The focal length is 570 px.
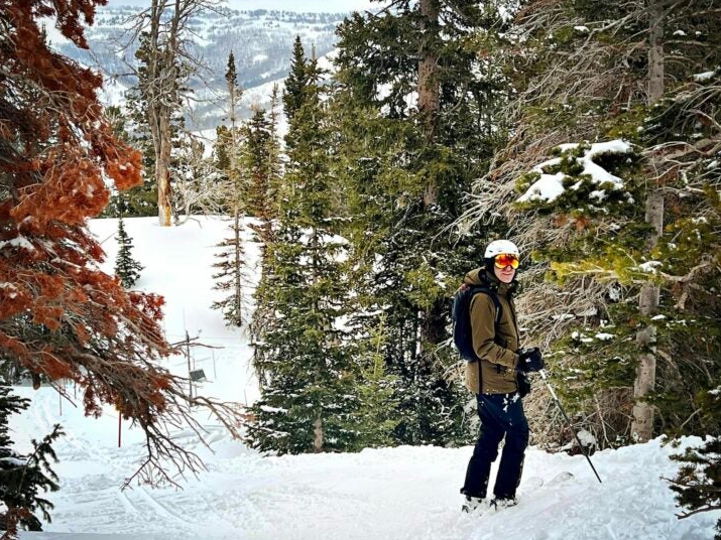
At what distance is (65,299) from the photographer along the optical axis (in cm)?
470

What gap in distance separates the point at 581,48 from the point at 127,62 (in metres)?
23.9

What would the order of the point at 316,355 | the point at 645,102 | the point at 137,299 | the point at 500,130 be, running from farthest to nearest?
the point at 316,355, the point at 500,130, the point at 645,102, the point at 137,299

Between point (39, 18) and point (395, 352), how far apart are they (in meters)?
15.4

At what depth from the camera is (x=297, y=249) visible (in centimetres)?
1592

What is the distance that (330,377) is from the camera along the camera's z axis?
16550 mm

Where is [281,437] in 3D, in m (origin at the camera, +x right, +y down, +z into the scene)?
(-2.25, 4.80, 16.32)

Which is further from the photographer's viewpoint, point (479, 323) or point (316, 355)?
point (316, 355)

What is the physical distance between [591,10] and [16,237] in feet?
22.8

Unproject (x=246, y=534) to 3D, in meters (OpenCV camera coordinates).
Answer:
(-1.36, 3.15, 6.77)

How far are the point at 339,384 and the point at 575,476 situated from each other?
11.1m

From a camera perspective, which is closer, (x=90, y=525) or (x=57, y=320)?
(x=57, y=320)

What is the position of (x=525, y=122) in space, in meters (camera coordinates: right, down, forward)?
(2.73, -2.44, 9.57)

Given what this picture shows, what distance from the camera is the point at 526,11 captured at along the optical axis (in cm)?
866

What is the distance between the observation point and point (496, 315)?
16.9ft

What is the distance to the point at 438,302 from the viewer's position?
15076 mm

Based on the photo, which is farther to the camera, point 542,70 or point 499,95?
point 499,95

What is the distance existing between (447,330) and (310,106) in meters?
7.11

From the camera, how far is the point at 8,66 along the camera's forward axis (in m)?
4.79

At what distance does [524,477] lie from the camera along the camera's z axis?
6.46 m

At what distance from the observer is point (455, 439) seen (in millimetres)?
15777

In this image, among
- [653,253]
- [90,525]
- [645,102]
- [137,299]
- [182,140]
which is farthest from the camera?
[182,140]

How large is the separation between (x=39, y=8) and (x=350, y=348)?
12.9m
